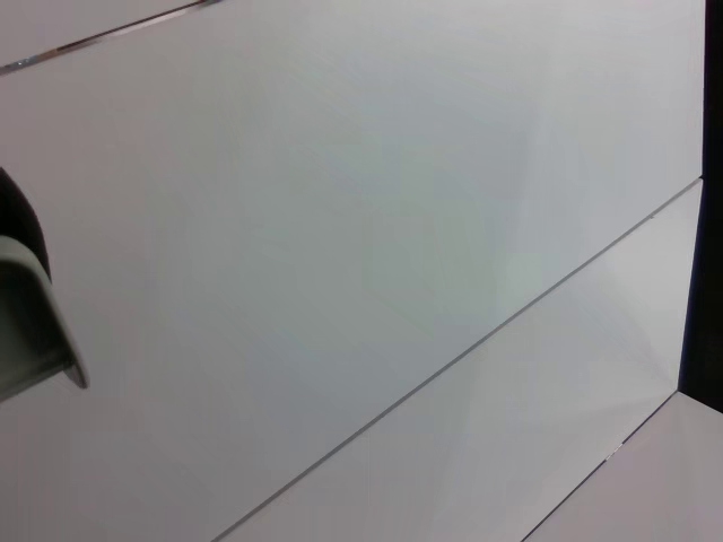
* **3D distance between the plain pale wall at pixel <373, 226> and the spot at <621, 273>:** 40.2 centimeters
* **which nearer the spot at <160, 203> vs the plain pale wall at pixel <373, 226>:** The spot at <160, 203>
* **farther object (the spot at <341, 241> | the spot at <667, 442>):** The spot at <667, 442>
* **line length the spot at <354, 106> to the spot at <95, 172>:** 20.2 centimeters
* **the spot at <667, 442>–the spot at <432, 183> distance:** 62.2 centimeters
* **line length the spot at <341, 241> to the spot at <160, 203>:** 15.7 centimeters
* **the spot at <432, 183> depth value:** 60.5 centimeters
